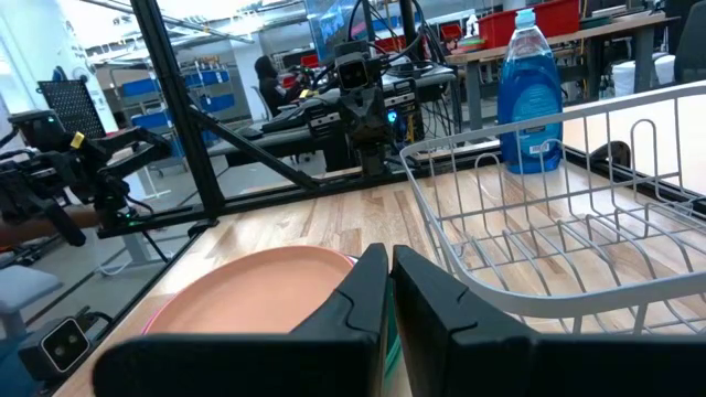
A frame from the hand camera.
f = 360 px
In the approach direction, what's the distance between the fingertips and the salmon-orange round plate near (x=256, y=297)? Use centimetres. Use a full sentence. Measured along the approach axis, the fingertips are short of the salmon-orange round plate near (x=256, y=297) by 22.5cm.
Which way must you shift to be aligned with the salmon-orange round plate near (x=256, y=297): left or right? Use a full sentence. Aligning the TCP with the salmon-orange round plate near (x=256, y=297) requires a shift to the left.
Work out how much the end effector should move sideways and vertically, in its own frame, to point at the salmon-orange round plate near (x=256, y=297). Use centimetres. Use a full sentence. In the tool frame, pointing the fingers straight at the salmon-orange round plate near (x=256, y=297) calls for a shift of 11.8cm left and 17.6cm down.
